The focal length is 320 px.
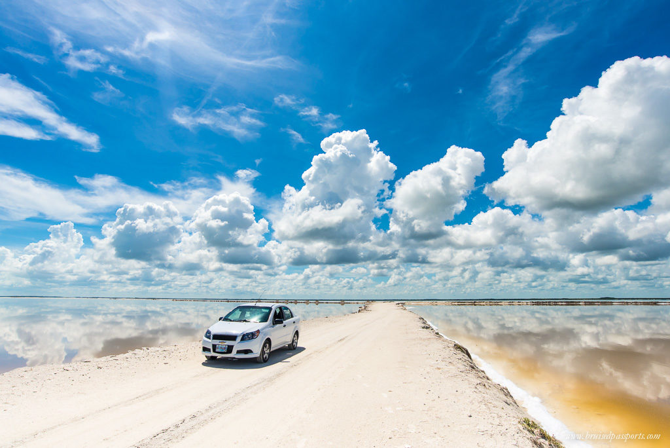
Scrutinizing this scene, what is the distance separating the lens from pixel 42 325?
28.8 metres

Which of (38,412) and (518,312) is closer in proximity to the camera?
(38,412)

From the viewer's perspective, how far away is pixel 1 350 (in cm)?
1705

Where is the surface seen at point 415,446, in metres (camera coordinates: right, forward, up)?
(1.35, 5.34, -3.70)

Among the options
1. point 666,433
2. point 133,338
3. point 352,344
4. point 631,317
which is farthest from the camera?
point 631,317

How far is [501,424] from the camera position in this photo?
6258 mm

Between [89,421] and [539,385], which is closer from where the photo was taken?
[89,421]

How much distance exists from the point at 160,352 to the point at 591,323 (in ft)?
143

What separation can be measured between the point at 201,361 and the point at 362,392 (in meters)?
7.29

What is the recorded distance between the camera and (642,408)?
31.1 ft

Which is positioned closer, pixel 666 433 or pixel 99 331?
pixel 666 433

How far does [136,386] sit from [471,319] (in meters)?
45.5

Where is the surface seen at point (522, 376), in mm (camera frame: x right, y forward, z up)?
(7677, 13125, -6257)

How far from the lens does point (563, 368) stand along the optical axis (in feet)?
47.1

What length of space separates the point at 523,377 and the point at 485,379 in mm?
3679

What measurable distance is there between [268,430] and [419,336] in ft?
52.6

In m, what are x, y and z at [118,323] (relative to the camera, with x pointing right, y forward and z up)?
(-21.50, 31.77, -9.89)

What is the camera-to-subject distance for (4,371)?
12.2 m

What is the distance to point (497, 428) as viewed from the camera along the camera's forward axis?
6027mm

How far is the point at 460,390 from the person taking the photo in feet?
28.4

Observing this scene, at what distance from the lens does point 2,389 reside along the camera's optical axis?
8750 millimetres

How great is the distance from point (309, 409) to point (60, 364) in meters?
11.3

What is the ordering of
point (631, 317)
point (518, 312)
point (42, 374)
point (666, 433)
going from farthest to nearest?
point (518, 312) → point (631, 317) → point (42, 374) → point (666, 433)
